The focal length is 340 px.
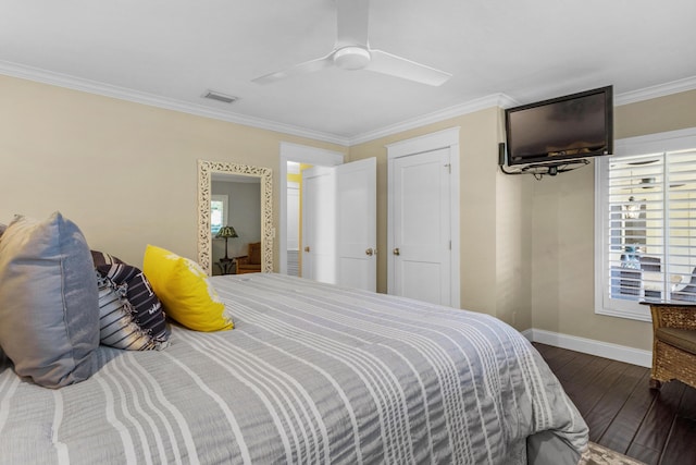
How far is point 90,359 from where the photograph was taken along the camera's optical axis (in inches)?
38.1

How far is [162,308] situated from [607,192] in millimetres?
3726

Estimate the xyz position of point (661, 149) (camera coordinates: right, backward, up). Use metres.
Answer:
(2.70, -2.93, 0.71)

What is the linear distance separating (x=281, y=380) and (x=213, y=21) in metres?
2.14

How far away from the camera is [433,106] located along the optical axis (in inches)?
138

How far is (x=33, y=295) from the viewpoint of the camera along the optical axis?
83 cm

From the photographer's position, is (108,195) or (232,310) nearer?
(232,310)

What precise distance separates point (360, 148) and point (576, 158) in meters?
2.59

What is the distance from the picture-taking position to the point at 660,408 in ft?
7.36

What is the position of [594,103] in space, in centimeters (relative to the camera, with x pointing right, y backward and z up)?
(197, -272, 102)

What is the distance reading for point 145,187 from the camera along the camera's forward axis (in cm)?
321

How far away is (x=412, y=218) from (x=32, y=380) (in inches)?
139

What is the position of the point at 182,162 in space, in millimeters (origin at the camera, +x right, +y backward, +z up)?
(-1663, -3416, 698)

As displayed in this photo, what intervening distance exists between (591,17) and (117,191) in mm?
3778

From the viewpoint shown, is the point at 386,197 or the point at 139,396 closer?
the point at 139,396

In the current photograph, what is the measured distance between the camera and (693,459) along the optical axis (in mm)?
1752

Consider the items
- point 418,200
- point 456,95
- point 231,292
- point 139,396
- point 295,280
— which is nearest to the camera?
point 139,396

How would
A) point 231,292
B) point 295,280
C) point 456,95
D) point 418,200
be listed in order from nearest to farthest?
point 231,292 → point 295,280 → point 456,95 → point 418,200

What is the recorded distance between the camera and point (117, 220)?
306 centimetres

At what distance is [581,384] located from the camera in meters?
2.63

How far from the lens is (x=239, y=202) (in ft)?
12.4

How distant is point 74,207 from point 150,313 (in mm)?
2349

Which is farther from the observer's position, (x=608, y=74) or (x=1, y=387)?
(x=608, y=74)
